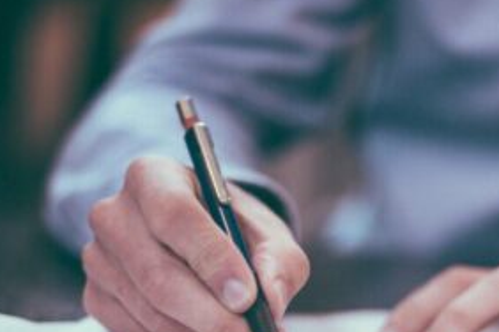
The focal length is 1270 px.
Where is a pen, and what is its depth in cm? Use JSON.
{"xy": [230, 228], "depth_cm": 52.2}
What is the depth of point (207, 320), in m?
0.500
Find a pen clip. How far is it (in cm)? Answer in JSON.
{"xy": [213, 165], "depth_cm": 53.5}
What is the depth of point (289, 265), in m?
0.526
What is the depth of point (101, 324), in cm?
54.9
